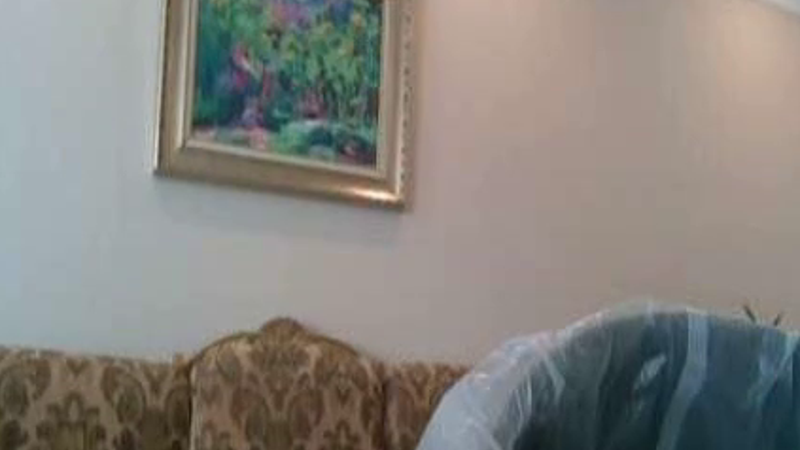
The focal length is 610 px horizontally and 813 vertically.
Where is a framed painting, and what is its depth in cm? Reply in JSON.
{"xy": [286, 57], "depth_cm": 199.6}
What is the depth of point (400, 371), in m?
1.844
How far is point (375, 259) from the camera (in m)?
2.096
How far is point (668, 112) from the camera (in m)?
2.679
